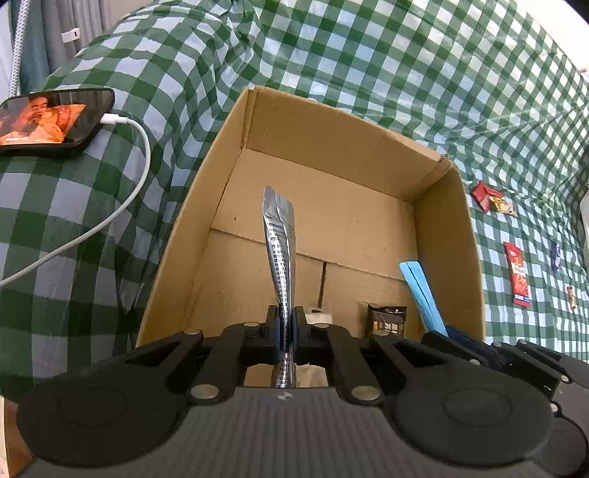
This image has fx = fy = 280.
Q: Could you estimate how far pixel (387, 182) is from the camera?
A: 35.3 centimeters
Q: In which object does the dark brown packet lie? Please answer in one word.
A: Box
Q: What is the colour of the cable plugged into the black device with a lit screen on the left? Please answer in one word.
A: White
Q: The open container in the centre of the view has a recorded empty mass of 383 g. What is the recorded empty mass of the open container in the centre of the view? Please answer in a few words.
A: 383 g
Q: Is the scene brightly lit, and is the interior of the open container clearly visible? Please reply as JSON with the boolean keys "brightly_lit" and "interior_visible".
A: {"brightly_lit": true, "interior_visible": true}
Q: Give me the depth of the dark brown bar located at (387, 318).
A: 27.3 centimeters
